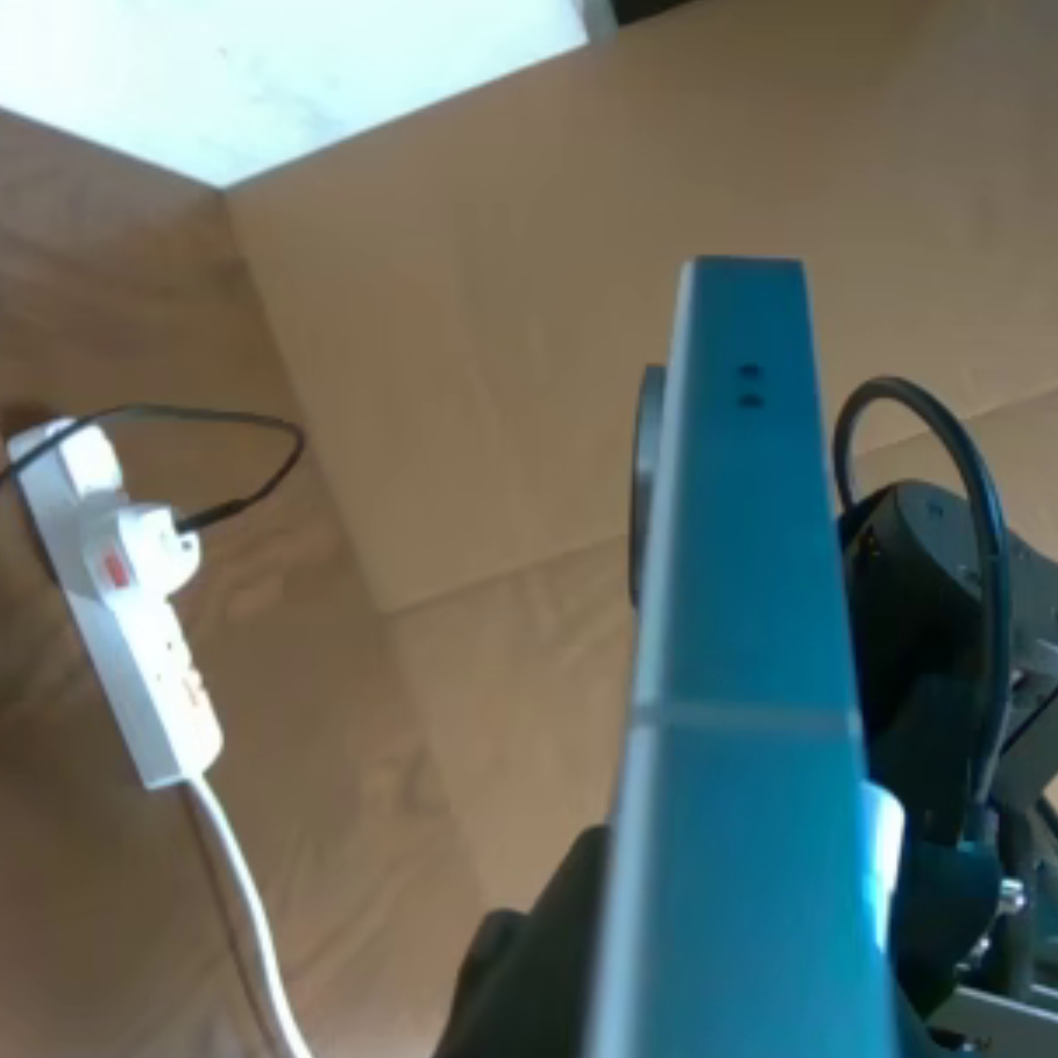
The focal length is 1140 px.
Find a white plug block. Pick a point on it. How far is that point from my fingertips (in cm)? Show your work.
Where the fingertips would meet: pixel (671, 896), depth ≈ 9.5 cm
White plug block: pixel (120, 549), depth ≈ 58.4 cm
Ahead = object depth - fingertip depth = 58.4 - 9.5 = 48.9 cm
Right of the fingertips ≈ -29.0 cm
Down from the fingertips ≈ -0.5 cm
Straight-line distance = sqrt(ahead^2 + right^2 + down^2) = sqrt(48.9^2 + (-29.0)^2 + (-0.5)^2) = 56.9 cm
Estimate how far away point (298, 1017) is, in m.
0.69
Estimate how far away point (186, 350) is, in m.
0.84
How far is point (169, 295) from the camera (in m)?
0.85
